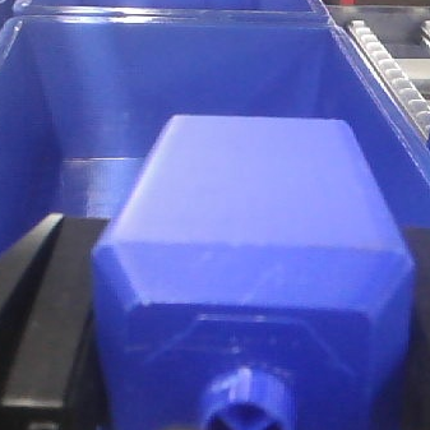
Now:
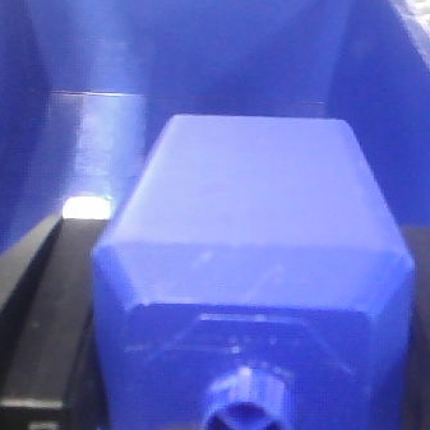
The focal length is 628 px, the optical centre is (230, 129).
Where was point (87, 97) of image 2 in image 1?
[94, 162]
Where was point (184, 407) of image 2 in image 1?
moved
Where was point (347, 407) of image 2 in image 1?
moved
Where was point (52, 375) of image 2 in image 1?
on the gripper
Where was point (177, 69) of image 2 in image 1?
hidden
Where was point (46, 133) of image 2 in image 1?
[61, 194]
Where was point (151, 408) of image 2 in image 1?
moved
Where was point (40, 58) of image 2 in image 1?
[54, 129]
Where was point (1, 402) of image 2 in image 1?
on the gripper
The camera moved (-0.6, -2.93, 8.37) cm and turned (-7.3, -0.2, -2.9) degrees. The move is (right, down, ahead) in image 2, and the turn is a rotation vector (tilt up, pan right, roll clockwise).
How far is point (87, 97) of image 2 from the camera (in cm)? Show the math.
Match in image 1: (94, 162)
Lens distortion: small
Without the rotation = (94, 162) rotated by (7.3, 0.2, 2.9) degrees = (97, 75)
Parallax in y = 75 − 97 = -22 px
Pixels from centre = 75 − 129 = -54 px
Depth = (focal length × move down − pixels from centre × move ahead) ÷ parallax = (628 × (-2.93) − (-54) × 8.37) ÷ (-22) = (-1840.04 − (-451.98)) ÷ (-22) = -1388.06 ÷ (-22) = 63.1 cm
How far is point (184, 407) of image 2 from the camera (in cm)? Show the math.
Match in image 1: it moved, so can't triangulate
Depth ≈ 8.4 cm
